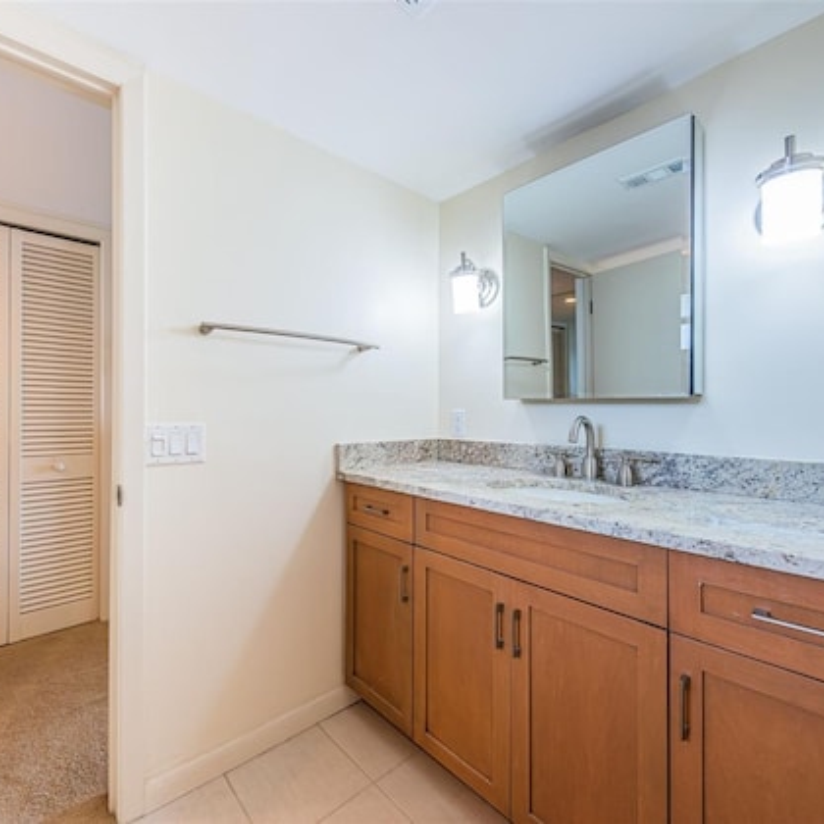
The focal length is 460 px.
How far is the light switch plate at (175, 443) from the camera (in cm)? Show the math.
Edges: (146, 443), (205, 443)
True size ≈ 18.2 cm
Apparent size = 205 − 146 = 59 px
Depth = focal length × true size / apparent size = 460 × 18.2 / 59 = 141.9 cm
